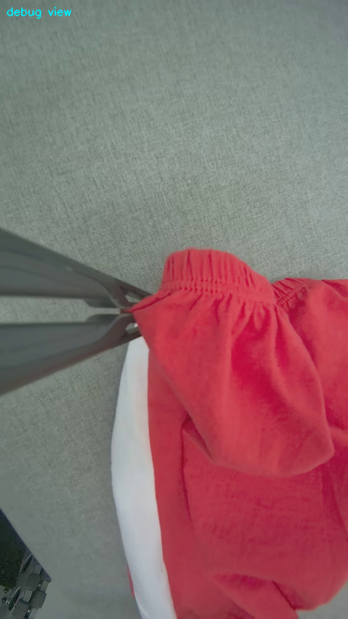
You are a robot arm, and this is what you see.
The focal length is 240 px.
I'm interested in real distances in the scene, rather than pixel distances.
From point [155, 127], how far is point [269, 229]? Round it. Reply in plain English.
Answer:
The distance is about 9 centimetres.
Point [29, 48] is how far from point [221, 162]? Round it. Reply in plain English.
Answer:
Around 11 centimetres.
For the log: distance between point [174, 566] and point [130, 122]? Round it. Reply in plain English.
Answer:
Approximately 25 centimetres.
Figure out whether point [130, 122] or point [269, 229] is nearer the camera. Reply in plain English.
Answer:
Point [130, 122] is closer.
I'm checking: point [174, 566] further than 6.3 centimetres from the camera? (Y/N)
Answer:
Y
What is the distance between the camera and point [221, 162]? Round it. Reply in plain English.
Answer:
Its depth is about 14 centimetres.
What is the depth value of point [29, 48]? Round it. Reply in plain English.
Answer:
11 centimetres.
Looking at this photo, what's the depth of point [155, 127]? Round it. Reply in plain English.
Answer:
Depth: 13 centimetres.
